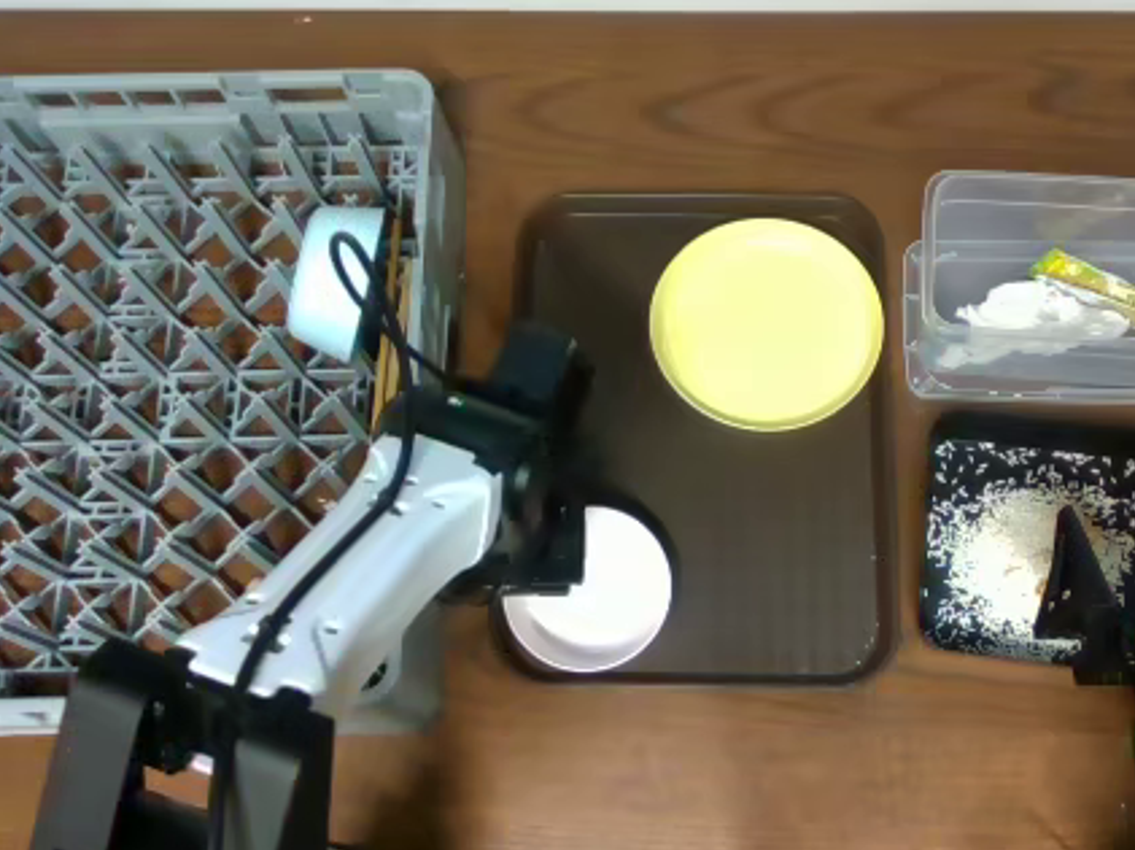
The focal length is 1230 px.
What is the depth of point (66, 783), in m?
0.440
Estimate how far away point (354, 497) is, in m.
0.553
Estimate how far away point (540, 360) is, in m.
0.692
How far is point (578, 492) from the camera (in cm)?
79.6
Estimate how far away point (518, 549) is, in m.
0.729
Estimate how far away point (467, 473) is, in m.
0.581
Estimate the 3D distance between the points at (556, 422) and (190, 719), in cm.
29.3
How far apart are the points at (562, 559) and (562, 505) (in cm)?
3.6
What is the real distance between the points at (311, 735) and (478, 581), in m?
0.342
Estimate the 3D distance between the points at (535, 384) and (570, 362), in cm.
3.5
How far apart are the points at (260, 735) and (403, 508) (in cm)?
14.2
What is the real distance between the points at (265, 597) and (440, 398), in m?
0.166
